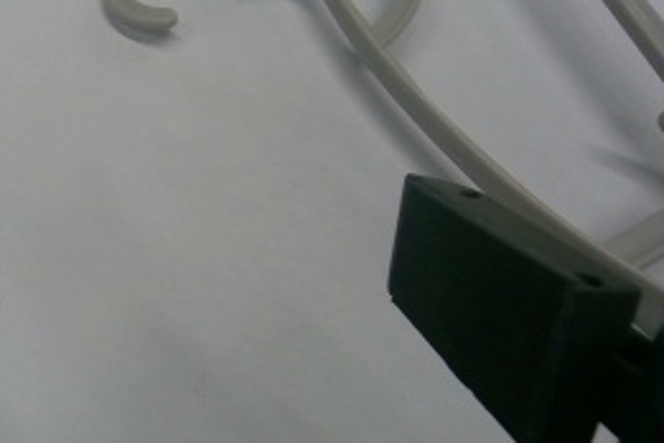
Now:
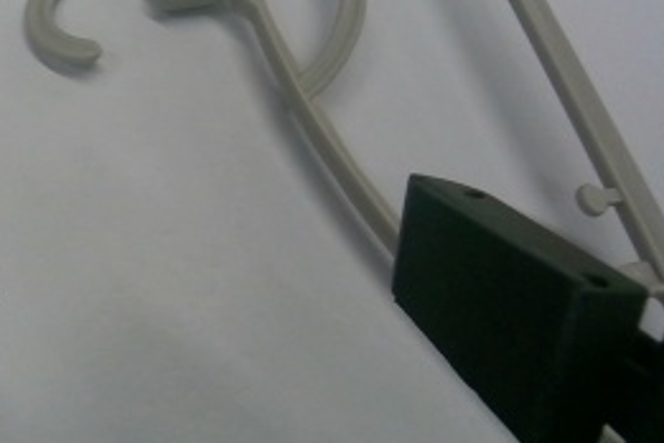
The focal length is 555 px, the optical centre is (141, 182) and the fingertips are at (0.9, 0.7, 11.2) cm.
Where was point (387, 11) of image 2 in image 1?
out of view
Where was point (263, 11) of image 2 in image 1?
out of view
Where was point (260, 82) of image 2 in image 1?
[329, 43]
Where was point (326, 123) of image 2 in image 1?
[401, 68]
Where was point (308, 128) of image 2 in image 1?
[382, 77]
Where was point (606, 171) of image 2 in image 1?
out of view
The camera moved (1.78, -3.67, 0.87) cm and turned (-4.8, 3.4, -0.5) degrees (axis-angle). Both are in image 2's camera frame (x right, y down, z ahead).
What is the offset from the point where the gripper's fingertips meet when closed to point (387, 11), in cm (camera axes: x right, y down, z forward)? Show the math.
Same point in image 1: out of view, so can't triangulate
Estimated depth ≈ 23.4 cm
Right of the camera ≈ 10.5 cm
Down from the camera ≈ -7.3 cm
From the fingertips = (right, down, depth) - fingertips = (10.5, -7.3, 23.4) - (0.9, 0.7, 11.2) = (9.6, -8.0, 12.2) cm
Is that point where the fingertips would close? no
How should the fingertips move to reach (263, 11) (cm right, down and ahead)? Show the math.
Same point in image 1: out of view, so can't triangulate
Estimated depth ≈ 22.4 cm
Right of the camera = (x - centre x) · depth / focal length = (263 - 141) · 22.4 / 555 = 4.9 cm
Down from the camera = (y - centre y) · depth / focal length = (11 - 182) · 22.4 / 555 = -6.9 cm
From the fingertips = (right, down, depth) - fingertips = (4.9, -6.9, 22.4) - (0.9, 0.7, 11.2) = (4.0, -7.6, 11.2) cm
Is that point where the fingertips would close? no
